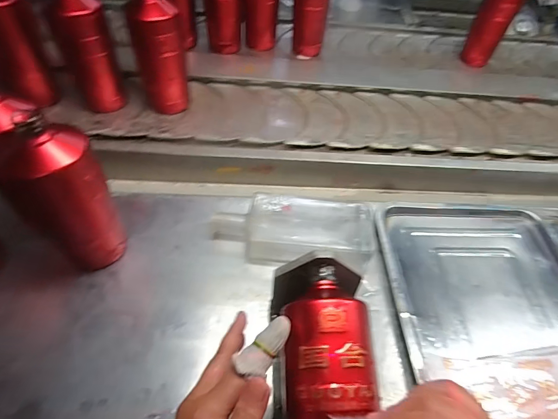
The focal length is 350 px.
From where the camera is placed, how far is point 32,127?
1.107ft

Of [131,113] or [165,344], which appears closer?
[165,344]

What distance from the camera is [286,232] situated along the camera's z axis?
46.7cm

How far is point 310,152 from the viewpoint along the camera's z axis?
0.597m

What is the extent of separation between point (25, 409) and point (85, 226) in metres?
0.188

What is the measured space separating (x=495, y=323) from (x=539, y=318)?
6.8cm

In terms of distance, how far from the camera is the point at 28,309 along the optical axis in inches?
17.58

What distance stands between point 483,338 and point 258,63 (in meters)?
0.712

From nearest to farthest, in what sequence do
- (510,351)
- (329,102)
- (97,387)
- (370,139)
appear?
(97,387)
(510,351)
(370,139)
(329,102)

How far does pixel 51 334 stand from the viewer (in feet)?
1.398

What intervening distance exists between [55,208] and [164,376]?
0.223 metres

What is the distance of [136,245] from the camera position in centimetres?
49.9

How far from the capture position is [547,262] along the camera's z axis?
509mm

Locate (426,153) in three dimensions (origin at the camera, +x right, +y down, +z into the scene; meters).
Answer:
(0.273, -0.106, 0.622)

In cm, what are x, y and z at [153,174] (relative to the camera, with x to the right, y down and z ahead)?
(-21.8, -6.2, 60.9)

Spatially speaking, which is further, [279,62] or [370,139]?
[279,62]

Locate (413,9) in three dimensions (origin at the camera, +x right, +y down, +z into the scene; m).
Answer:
(0.444, -0.661, 1.071)

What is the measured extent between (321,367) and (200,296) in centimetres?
22.1

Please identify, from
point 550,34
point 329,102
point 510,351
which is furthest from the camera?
point 550,34

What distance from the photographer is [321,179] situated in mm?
601

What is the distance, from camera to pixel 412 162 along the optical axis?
0.620m

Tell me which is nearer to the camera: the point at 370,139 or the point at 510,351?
the point at 510,351

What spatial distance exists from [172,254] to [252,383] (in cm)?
26.3
